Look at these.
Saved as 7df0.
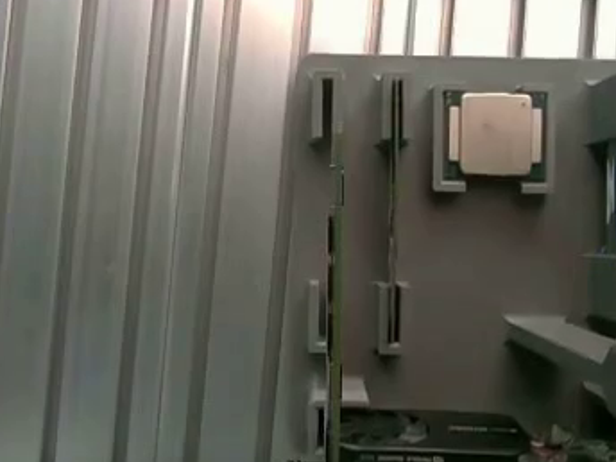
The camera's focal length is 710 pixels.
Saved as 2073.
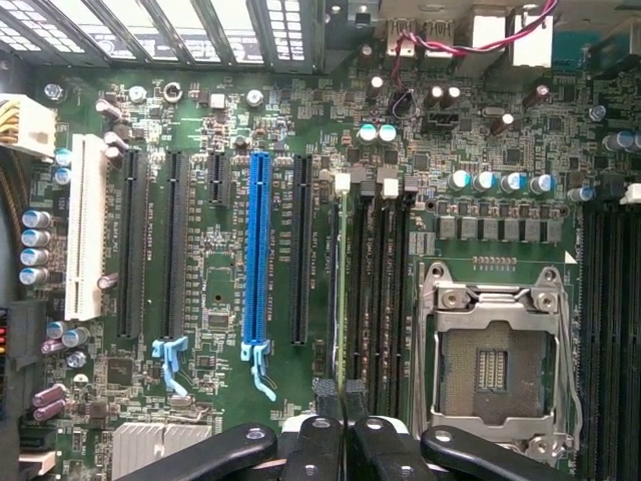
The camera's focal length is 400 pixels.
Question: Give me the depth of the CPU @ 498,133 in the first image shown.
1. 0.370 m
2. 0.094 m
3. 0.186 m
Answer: 1

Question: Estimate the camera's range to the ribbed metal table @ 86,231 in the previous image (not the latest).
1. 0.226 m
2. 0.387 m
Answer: 2

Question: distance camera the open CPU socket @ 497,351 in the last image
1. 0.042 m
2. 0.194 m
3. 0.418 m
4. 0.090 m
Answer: 2

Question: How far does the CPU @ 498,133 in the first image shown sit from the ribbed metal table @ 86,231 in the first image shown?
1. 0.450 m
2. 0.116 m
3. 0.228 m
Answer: 3

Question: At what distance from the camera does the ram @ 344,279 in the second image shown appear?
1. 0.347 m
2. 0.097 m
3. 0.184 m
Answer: 3

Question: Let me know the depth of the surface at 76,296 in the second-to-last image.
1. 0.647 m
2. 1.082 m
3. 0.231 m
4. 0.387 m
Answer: 4

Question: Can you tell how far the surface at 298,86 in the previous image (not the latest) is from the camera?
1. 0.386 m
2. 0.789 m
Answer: 1

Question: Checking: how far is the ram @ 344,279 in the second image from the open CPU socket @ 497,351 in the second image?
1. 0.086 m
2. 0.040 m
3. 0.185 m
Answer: 1

